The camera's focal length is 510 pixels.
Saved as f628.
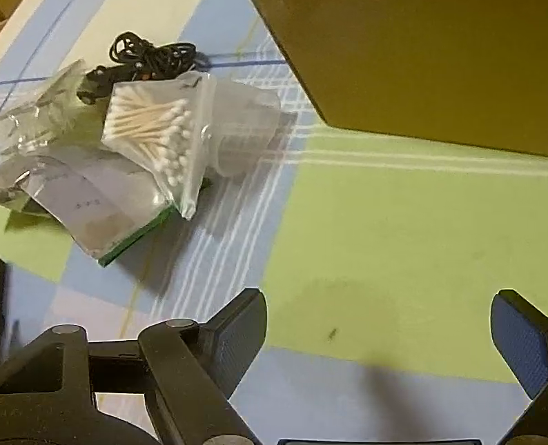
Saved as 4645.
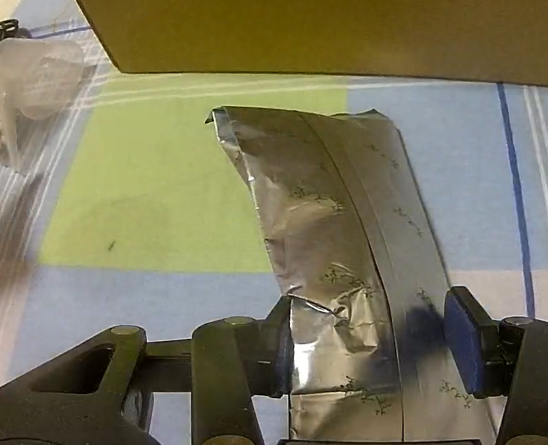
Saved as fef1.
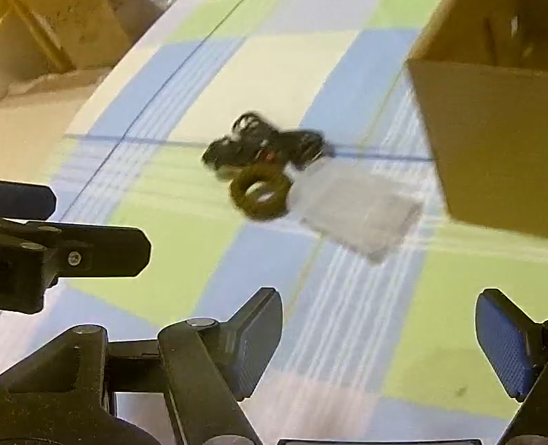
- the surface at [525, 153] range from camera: 23 centimetres
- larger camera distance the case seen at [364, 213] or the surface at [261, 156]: the surface at [261, 156]
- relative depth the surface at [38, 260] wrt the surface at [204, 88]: -41 centimetres
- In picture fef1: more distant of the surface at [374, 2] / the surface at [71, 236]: the surface at [374, 2]
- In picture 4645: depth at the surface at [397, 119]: 23 centimetres
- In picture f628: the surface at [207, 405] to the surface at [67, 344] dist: 3 centimetres
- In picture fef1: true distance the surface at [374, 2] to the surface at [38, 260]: 50 centimetres
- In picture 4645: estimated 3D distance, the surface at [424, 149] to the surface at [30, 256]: 20 centimetres
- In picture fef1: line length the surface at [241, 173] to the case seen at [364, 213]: 10 centimetres
